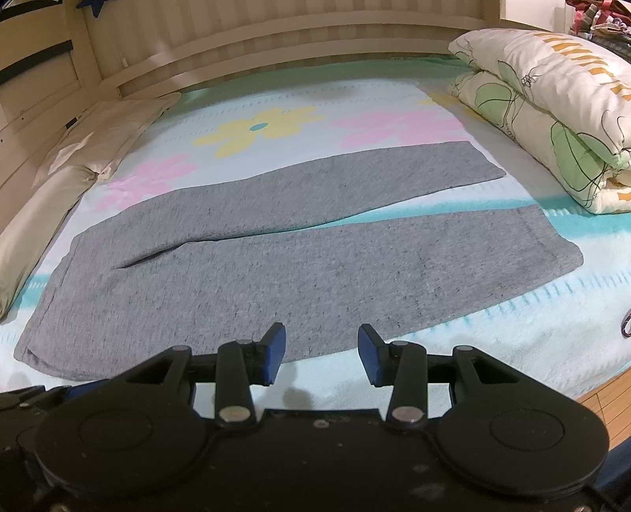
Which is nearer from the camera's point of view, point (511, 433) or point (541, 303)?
point (511, 433)

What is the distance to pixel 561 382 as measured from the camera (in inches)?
8.64

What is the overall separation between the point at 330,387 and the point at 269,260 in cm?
18.9

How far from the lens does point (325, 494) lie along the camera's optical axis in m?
0.036

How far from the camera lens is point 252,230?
430 millimetres

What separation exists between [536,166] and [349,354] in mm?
540

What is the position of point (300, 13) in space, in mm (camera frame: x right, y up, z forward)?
(-96, 1001, 867)

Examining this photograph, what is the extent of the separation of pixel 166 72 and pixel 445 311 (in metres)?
1.359

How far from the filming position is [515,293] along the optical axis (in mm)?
299

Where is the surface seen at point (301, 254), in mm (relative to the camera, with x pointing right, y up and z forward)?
(-31, 9, 385)

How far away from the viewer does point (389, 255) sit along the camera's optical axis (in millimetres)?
362

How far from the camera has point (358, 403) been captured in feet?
0.814

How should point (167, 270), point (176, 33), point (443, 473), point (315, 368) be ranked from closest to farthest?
point (443, 473) → point (315, 368) → point (167, 270) → point (176, 33)

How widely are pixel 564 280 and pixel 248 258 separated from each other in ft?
1.463

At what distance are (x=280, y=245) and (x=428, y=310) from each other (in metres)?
0.215

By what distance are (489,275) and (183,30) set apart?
54.20 inches

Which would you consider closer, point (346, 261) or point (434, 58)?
point (346, 261)

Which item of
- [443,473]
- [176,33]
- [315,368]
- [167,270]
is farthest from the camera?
[176,33]

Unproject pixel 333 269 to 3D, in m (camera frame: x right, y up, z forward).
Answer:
(0.012, -0.010, 0.359)

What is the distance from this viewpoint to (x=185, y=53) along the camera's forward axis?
900 millimetres

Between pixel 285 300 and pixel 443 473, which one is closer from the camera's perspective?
pixel 443 473

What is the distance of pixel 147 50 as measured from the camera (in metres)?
0.858

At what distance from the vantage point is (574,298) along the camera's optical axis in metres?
0.283
